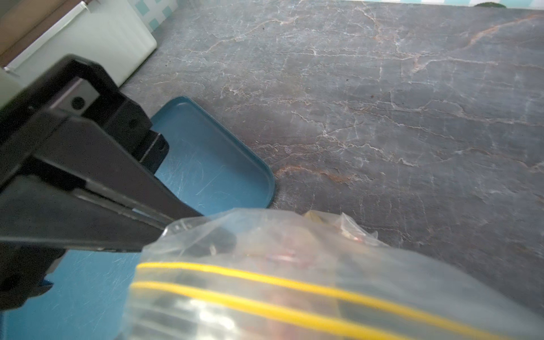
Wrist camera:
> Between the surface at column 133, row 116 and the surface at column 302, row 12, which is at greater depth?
The surface at column 302, row 12
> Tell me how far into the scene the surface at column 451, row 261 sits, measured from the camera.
~14.7 cm
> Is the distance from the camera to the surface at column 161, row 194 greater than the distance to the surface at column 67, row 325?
No
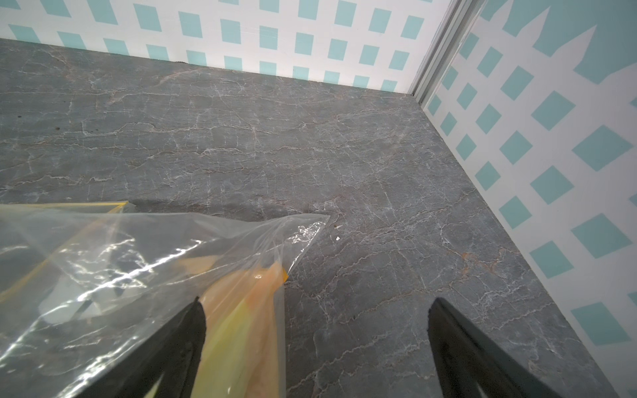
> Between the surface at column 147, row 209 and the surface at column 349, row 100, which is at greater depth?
The surface at column 349, row 100
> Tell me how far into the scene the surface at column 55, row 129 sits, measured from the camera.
~22.8 cm
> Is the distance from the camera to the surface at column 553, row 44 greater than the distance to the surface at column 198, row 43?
No
